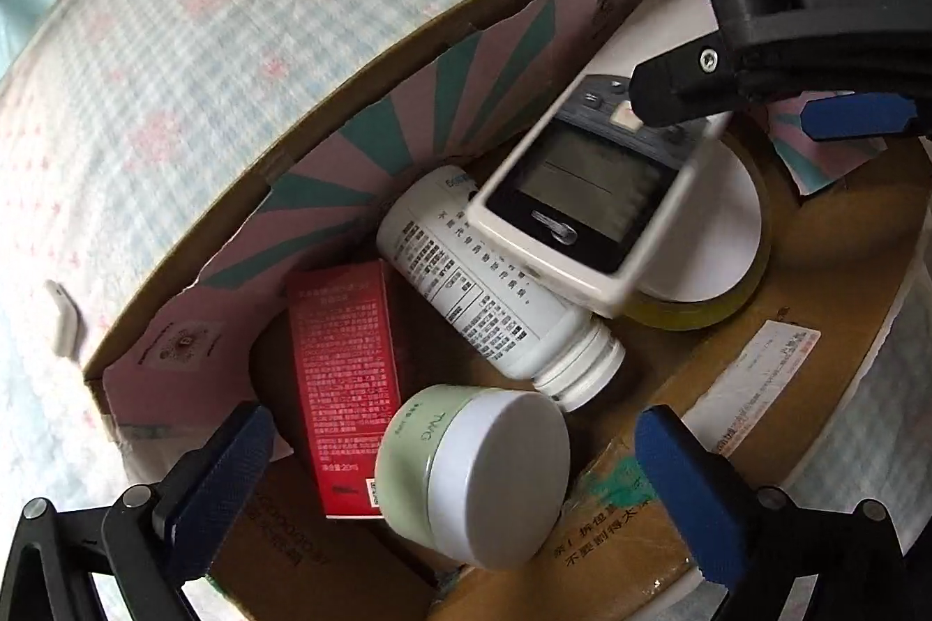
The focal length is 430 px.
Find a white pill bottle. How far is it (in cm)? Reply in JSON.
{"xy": [478, 290], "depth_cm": 15.6}
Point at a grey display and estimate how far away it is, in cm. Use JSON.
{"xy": [589, 193], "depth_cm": 12.9}
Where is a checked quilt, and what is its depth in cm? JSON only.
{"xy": [129, 88], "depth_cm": 22.9}
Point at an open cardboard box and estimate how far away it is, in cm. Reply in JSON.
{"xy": [827, 290], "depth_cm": 12.3}
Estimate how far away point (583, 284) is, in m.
0.124
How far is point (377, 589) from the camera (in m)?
0.153
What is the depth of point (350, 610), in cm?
13.2
